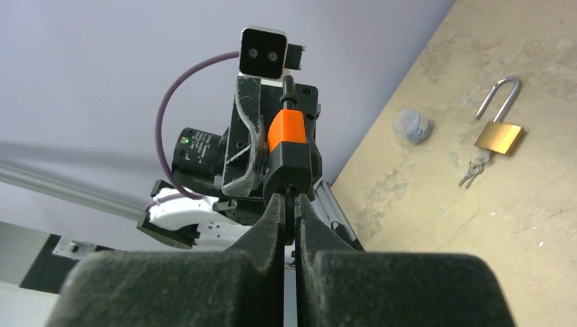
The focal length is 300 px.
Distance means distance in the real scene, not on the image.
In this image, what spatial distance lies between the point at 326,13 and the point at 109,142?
0.603 meters

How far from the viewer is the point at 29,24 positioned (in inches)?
22.74

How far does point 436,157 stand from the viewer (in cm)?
55.9

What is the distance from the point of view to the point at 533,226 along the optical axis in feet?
1.241

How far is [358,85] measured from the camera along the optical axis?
76.5 cm

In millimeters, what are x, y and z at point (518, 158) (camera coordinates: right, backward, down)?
(327, -426, -15)

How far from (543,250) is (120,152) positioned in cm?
84.7

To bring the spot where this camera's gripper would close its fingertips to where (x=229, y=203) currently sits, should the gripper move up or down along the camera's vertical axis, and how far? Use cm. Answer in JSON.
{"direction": "down", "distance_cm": 2.8}

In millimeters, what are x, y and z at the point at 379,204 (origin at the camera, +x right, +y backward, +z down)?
(187, -649, 78)

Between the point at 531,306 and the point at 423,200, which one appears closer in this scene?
the point at 531,306

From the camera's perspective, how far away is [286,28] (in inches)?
26.43

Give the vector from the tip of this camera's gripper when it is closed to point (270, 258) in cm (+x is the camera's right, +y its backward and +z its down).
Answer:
(-0.4, 7.8, 0.7)

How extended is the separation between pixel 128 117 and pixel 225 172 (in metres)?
0.598

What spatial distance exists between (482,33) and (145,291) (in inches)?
28.24

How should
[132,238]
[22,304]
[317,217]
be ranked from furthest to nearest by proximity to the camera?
[22,304], [132,238], [317,217]

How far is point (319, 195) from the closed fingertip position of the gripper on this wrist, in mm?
743

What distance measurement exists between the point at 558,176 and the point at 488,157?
0.094m

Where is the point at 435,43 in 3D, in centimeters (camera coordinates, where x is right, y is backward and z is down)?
(33.0, -68.1, -29.1)

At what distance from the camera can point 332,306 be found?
0.032 meters

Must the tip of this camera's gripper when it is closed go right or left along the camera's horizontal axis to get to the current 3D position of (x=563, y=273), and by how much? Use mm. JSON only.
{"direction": "right", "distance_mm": 312}

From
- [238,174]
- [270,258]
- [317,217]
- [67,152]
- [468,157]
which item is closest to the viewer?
[270,258]

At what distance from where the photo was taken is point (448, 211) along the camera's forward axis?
0.494 m

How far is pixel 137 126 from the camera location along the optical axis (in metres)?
0.714

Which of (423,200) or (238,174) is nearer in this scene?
(238,174)

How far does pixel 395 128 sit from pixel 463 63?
0.601 ft

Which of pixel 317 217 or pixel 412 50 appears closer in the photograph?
pixel 317 217

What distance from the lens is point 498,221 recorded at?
1.373ft
